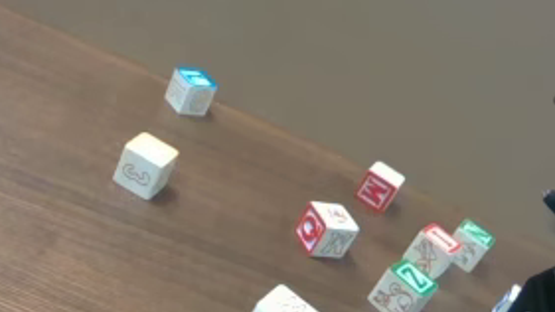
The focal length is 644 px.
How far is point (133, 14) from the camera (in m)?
0.595
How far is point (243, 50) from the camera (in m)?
0.598
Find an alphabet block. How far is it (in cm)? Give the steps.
Location: (405, 291)
Endpoints: (383, 277), (423, 309)
Size in the image = √((423 - 383)² + (309 - 277)²) = 51 px
Actual size ≈ 3.4 cm
Depth = focal length × actual size / size in the image = 644 × 3.4 / 51 = 42.9 cm
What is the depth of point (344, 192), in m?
0.575
